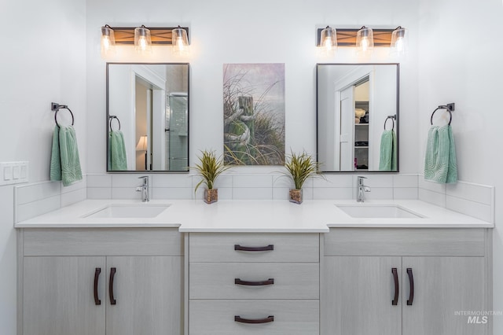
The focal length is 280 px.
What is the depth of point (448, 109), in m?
1.697
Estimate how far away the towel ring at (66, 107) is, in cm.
169.4
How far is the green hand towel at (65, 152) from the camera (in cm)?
165.6
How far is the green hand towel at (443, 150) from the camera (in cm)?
164.1
